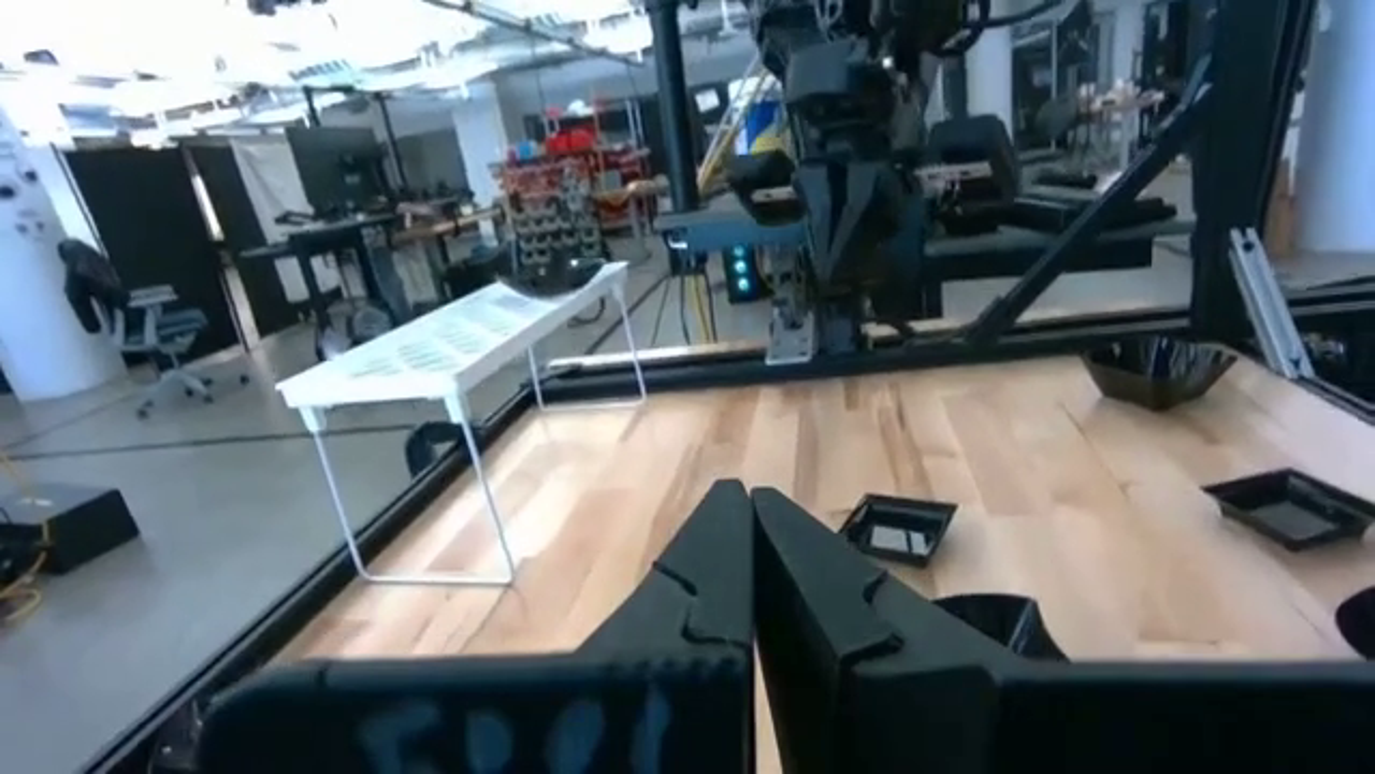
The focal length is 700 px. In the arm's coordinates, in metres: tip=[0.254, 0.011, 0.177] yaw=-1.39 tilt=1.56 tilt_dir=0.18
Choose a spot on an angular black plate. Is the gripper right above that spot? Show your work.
Angular black plate: pixel (894, 525)
Going straight down, the gripper lands: below the image
Error right in the image ≈ 0.083 m
Error up in the image ≈ 0.274 m
Image right, in the arm's axes = (cos(yaw), sin(yaw)) = (cos(-1.39), sin(-1.39)) = (0.180, -0.984)
Image up, in the arm's axes = (-sin(yaw), cos(yaw)) = (0.984, 0.180)
Move = error right · image right + error up · image up = 0.083 · (0.180, -0.984) + 0.274 · (0.984, 0.180) = (0.285, -0.032) m
New position = tip + move = (0.254, 0.011) + (0.285, -0.032) = (0.539, -0.021) m
Distance to move = √(0.285² + (-0.032)²) = 0.287 m
Lined up (within 0.02 m)? 0.287 ≥ 0.02, so no
